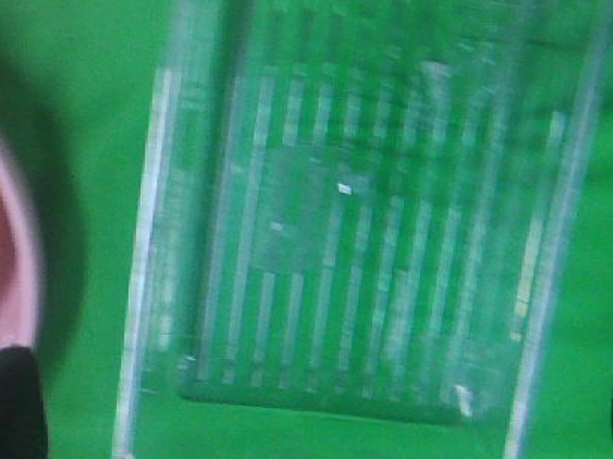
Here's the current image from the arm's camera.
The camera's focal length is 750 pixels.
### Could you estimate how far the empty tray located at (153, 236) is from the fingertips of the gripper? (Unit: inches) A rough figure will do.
7 in

